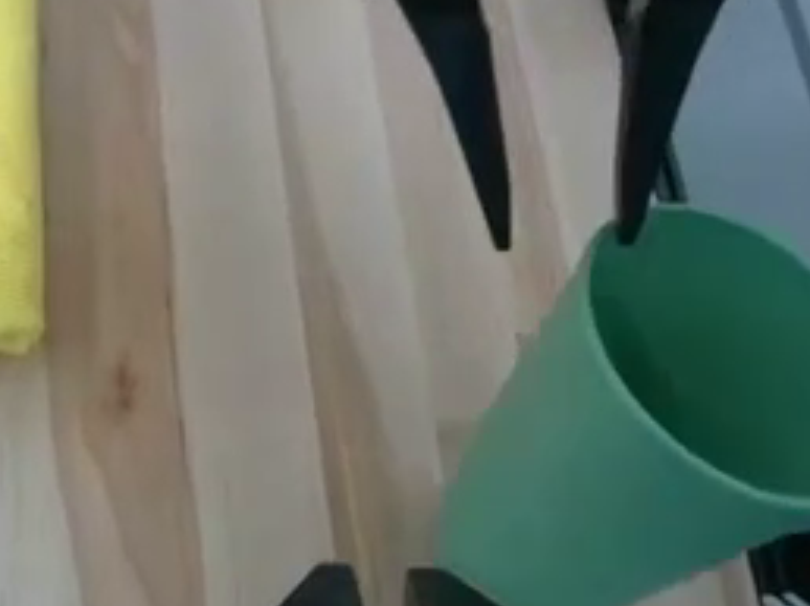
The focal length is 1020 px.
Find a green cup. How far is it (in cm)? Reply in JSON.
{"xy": [773, 409], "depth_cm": 26.4}
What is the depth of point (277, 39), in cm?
36.1
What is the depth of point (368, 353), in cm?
34.1
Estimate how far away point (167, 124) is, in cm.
32.9
